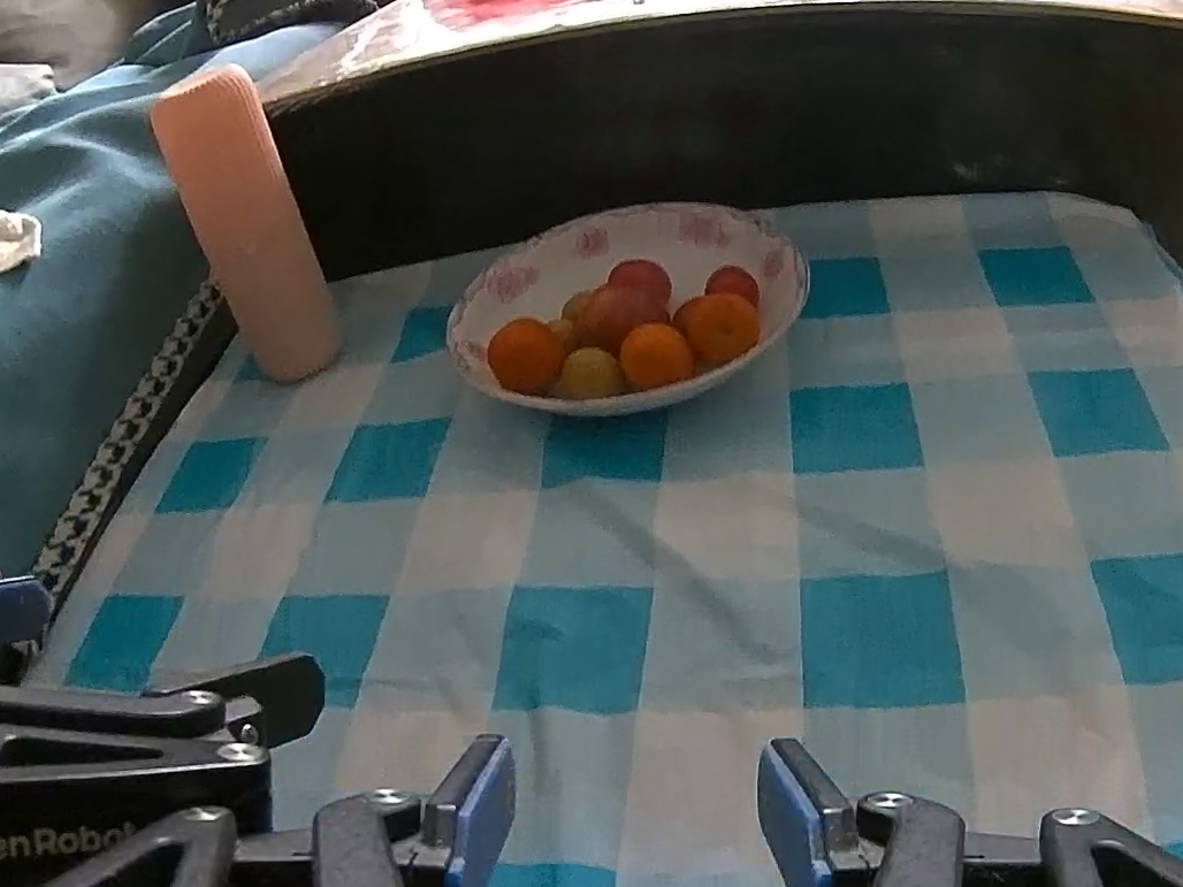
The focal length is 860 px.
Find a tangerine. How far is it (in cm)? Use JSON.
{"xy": [720, 322], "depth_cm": 36.2}
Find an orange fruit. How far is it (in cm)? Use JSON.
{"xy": [657, 359], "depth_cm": 36.4}
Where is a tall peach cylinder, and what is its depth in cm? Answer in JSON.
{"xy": [210, 120], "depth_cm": 35.2}
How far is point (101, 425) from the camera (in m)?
0.406
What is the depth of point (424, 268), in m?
0.532
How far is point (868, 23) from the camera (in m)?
0.379
